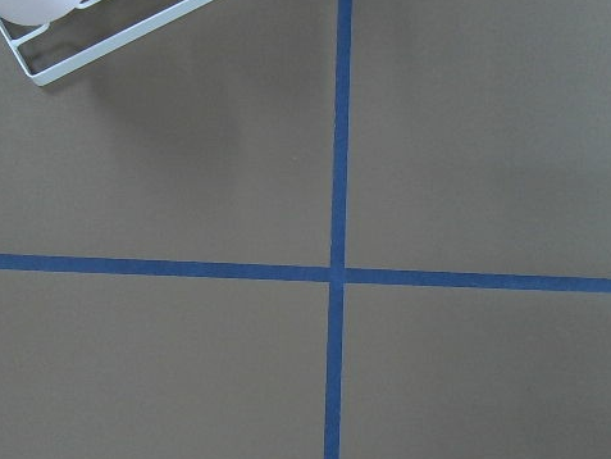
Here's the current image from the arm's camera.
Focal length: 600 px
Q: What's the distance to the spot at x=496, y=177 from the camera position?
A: About 41.3 centimetres.
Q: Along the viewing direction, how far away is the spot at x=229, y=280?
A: The camera is 39.5 centimetres from the spot at x=229, y=280.
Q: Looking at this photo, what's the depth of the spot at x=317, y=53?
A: Around 42.2 centimetres.
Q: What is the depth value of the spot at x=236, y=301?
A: About 39.3 centimetres from the camera.
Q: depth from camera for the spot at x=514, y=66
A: 42.7 centimetres from the camera.
